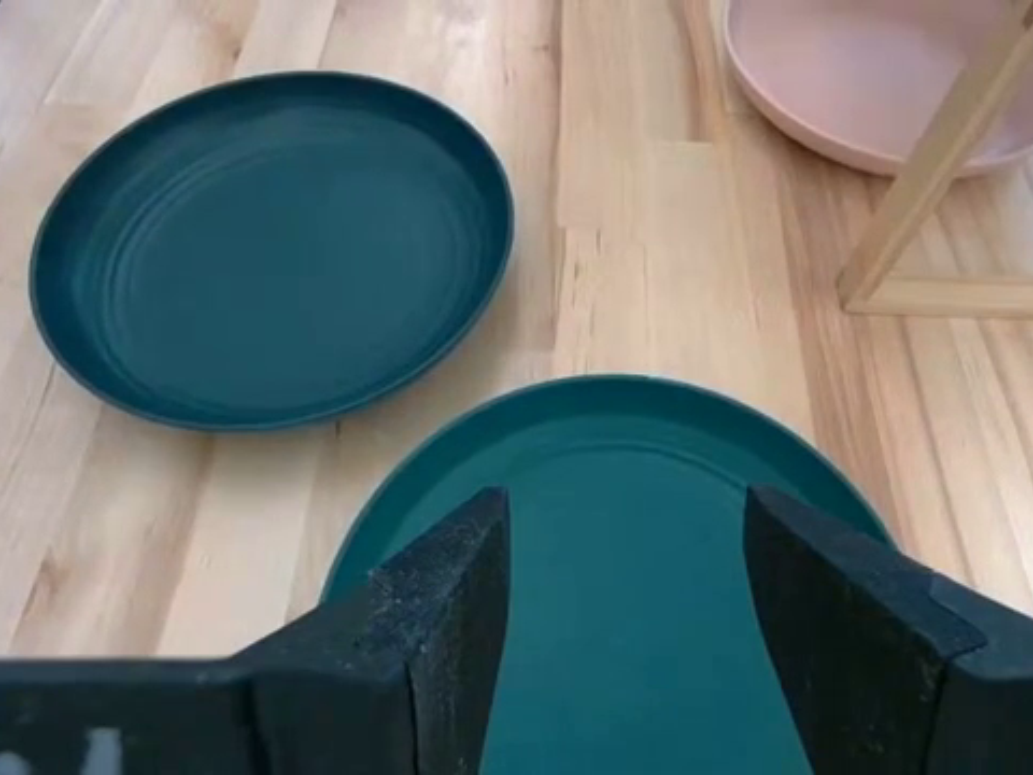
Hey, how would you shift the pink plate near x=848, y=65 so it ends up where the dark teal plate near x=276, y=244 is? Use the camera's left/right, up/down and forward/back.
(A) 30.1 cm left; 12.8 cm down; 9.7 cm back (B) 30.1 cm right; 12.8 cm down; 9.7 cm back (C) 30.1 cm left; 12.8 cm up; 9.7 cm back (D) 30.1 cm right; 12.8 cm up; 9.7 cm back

A

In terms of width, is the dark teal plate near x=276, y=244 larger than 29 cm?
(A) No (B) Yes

A

